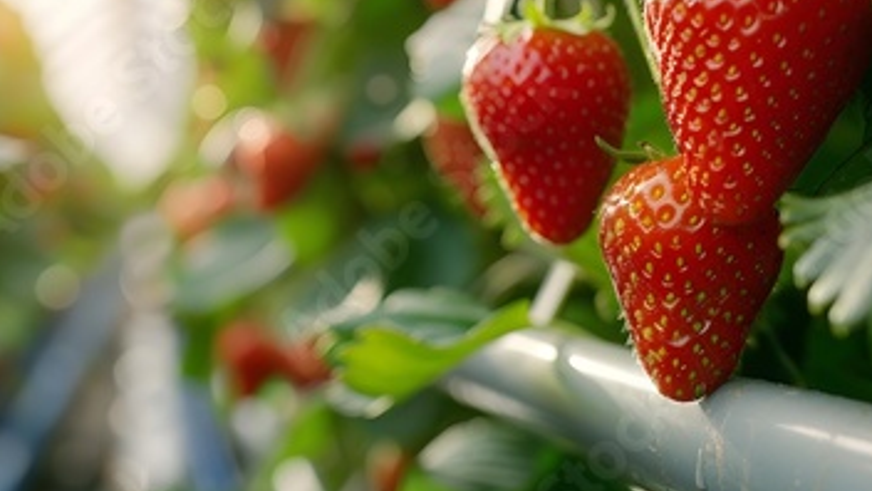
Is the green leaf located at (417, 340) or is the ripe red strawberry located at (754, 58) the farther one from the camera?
the green leaf
